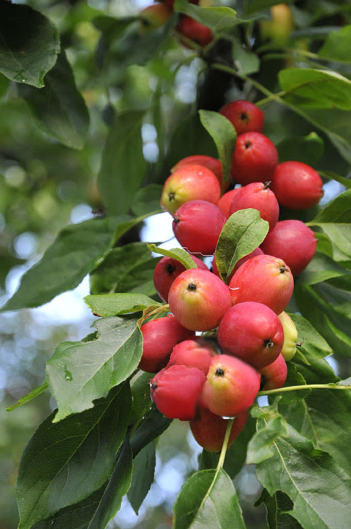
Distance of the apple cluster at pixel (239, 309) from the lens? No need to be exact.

Maybe 35 cm.

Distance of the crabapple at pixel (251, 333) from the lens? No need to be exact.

Maybe 34 cm.

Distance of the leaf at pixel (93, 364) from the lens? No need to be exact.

Maybe 37 cm.

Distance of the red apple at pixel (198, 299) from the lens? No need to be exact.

Maybe 36 cm.

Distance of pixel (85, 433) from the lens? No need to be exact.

Maybe 40 cm.

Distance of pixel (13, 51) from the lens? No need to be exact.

Maybe 47 cm.

